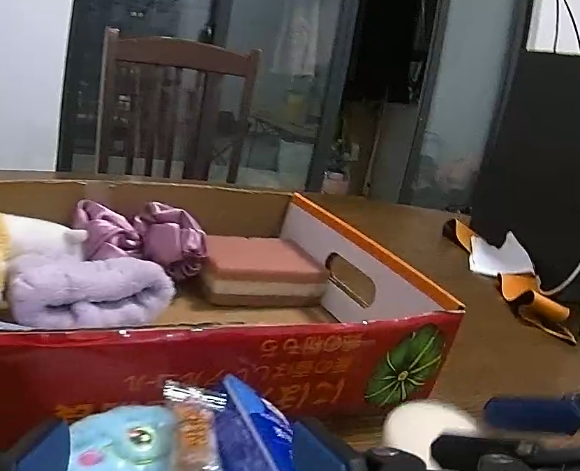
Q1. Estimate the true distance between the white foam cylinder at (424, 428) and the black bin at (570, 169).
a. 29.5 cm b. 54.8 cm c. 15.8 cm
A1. b

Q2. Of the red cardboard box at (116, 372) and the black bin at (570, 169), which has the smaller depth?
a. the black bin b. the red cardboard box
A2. b

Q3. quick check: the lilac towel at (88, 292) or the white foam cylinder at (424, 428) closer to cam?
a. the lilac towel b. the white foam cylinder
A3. b

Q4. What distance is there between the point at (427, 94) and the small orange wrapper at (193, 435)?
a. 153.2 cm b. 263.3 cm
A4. b

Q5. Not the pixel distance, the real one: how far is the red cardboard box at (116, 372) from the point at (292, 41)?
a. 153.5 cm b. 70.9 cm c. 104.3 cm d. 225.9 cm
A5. d

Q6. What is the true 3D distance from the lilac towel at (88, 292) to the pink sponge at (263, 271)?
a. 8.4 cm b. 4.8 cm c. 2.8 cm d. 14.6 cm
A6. d

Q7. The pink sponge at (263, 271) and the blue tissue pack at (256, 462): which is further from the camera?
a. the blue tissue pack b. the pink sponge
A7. b

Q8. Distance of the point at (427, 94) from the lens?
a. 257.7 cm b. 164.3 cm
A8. a

